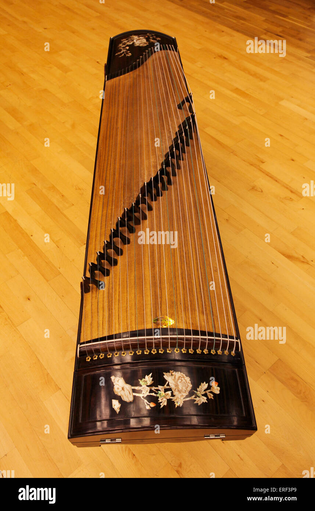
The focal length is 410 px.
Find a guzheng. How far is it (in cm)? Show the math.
Location: (154, 269)
Opposite edges: (142, 30), (163, 441)
Apparent size = sqrt((163 - 142)^2 + (441 - 30)^2) = 412 px
True size: about 115.0 cm
Depth = focal length * true size / apparent size = 410 * 115.0 / 412 = 114.4 cm
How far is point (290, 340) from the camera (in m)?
1.563
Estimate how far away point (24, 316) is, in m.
1.611
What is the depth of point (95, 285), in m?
1.143
